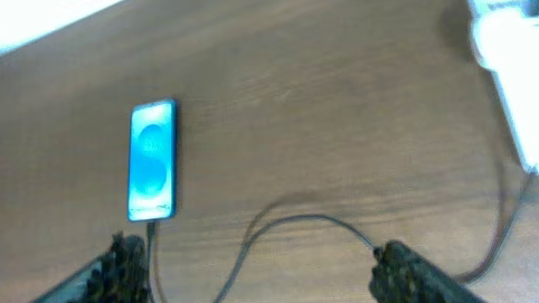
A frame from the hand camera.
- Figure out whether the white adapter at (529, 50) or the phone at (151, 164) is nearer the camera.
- The white adapter
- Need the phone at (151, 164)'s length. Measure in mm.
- Roughly 161 mm
